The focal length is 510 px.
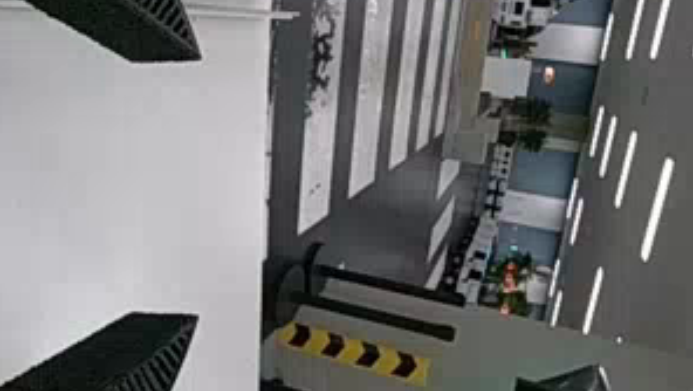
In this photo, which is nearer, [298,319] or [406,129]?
[298,319]

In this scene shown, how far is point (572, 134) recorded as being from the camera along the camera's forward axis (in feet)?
43.347

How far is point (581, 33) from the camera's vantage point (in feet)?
41.855

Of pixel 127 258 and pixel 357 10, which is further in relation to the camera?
pixel 357 10

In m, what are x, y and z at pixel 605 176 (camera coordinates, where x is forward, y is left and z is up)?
(9.390, -4.944, 0.358)

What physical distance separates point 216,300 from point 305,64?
1.938 meters

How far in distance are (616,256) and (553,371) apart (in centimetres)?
566.8

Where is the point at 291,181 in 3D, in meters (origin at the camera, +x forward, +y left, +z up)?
(2.509, 0.265, 0.070)

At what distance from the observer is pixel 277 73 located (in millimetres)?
2174

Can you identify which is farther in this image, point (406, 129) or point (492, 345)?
point (406, 129)

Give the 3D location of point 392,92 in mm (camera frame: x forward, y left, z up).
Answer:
(3850, -352, 787)

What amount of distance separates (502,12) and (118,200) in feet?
29.085

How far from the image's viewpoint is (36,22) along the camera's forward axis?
1.101 feet

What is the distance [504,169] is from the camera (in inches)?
548.72

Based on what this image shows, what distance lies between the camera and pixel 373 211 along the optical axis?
3983 mm

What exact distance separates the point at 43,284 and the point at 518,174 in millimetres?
14383

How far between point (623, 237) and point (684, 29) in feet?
9.625

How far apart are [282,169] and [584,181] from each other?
37.573 ft

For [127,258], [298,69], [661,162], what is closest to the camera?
[127,258]

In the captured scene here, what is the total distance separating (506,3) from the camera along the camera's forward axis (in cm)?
821.1

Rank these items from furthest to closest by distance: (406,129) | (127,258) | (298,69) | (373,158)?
(406,129)
(373,158)
(298,69)
(127,258)

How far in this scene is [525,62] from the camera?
821.4 centimetres

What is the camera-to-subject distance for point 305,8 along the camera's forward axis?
228.3 centimetres
